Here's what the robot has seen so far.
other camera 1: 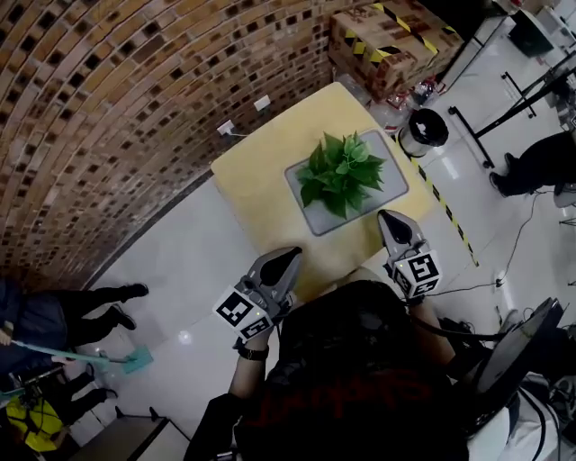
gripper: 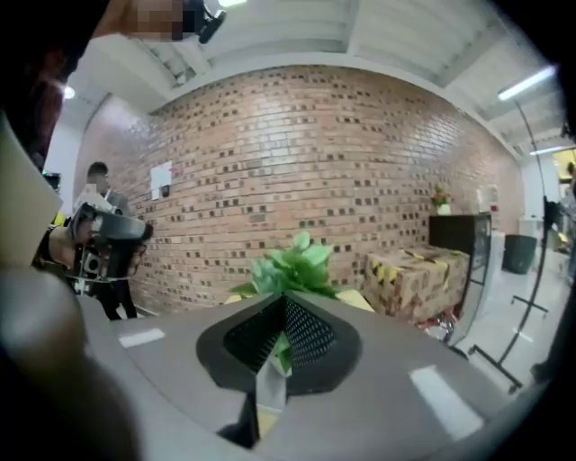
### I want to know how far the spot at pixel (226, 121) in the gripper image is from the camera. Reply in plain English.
Roughly 882 mm.

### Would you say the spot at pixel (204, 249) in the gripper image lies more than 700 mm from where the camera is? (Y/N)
Y.

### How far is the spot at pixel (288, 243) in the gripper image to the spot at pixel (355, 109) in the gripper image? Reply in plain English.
~1148 mm

